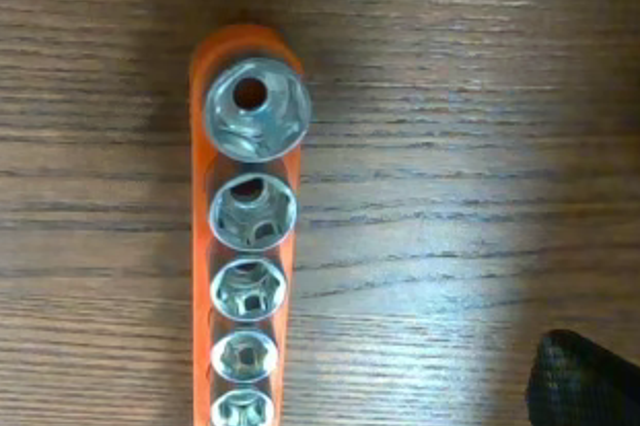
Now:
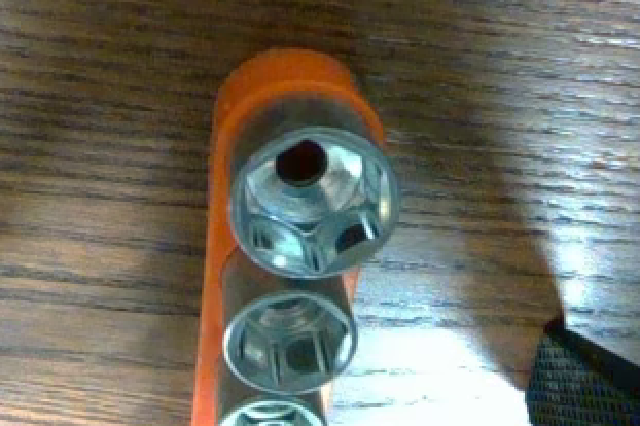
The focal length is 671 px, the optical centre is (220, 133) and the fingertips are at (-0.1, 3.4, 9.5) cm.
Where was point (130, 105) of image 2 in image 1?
[131, 73]
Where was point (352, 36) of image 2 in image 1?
[279, 11]
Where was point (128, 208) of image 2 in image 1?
[134, 150]
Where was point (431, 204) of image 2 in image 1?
[349, 128]
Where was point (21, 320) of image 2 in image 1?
[62, 245]
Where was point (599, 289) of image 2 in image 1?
[480, 183]
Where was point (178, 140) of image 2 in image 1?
[167, 96]
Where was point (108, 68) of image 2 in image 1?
[114, 47]
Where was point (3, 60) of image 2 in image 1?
[41, 47]
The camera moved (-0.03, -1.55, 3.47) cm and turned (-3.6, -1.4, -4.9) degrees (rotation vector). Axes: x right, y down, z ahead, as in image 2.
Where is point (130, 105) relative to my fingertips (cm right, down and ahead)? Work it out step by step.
Match in image 1: (131, 73)
Lens distortion: small
With the camera's turn undone = (131, 73) rotated by (3.6, 1.4, 4.9) degrees = (154, 24)
Parallax in y = 24 - 105 = -81 px
Pixels from centre = 24 - 133 = -109 px
Depth = (focal length · move down - pixels from centre · move ahead) / parallax = (671 · (-1.55) - (-109) · 3.47) / (-81) = (-1040.05 - (-378.23)) / (-81) = -661.82 / (-81) = 8.2 cm
Right of the camera = (x - centre x) · depth / focal length = (130 - 220) · 8.2 / 671 = -1.1 cm
Down from the camera = (y - centre y) · depth / focal length = (105 - 133) · 8.2 / 671 = -0.3 cm
From the fingertips = (right, down, depth) - fingertips = (-1.1, -0.3, 8.2) - (-0.1, 3.4, 9.5) = (-1.0, -3.7, -1.3) cm
Would the fingertips close on that exact spot? no
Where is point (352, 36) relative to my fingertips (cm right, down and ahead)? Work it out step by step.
Match in image 1: (279, 11)
Lens distortion: small
With the camera's turn undone = (279, 11) rotated by (3.6, 1.4, 4.9) degrees = (309, -27)
Parallax in y = -27 - 36 = -63 px
Pixels from centre = -27 - 133 = -160 px
Depth = (focal length · move down - pixels from centre · move ahead) / parallax = (671 · (-1.55) - (-160) · 3.47) / (-63) = (-1040.05 - (-555.2)) / (-63) = -484.85 / (-63) = 7.7 cm
Right of the camera = (x - centre x) · depth / focal length = (352 - 220) · 7.7 / 671 = 1.5 cm
Down from the camera = (y - centre y) · depth / focal length = (36 - 133) · 7.7 / 671 = -1.1 cm
From the fingertips = (right, down, depth) - fingertips = (1.5, -1.1, 7.7) - (-0.1, 3.4, 9.5) = (1.6, -4.5, -1.8) cm
Would the fingertips close on that exact spot? no
